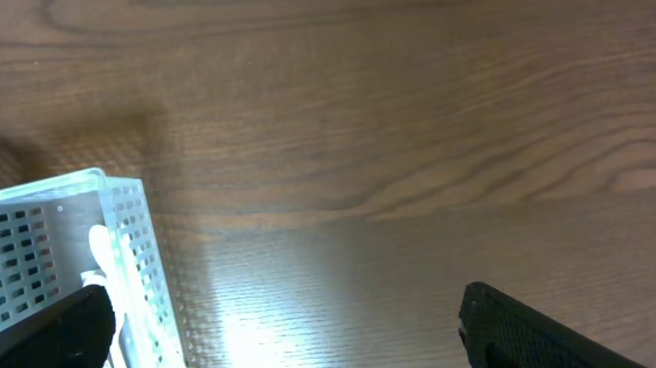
<question>Where does the white basket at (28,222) sit laterally compared with the fingertips (mm)?</question>
<answer>238 mm to the left.</answer>
<question>After a 120 mm push forward along its pointing axis, is the end effector still shy of the white basket?</question>
<answer>Yes.</answer>
